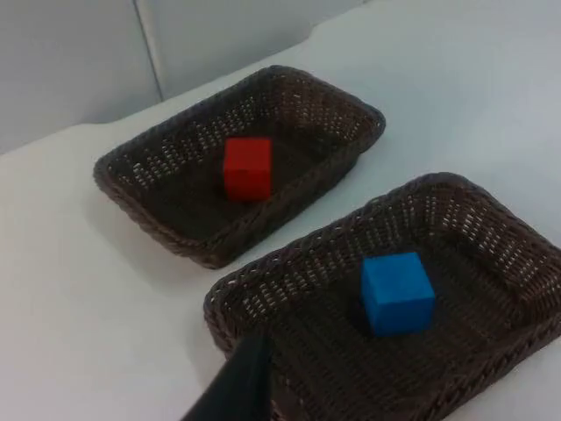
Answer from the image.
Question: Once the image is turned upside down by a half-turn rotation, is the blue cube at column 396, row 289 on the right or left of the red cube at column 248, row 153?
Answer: Left

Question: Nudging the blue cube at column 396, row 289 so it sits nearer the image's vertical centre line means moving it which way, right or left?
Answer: Left

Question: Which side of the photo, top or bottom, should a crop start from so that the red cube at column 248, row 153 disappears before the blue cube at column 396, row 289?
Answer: Top

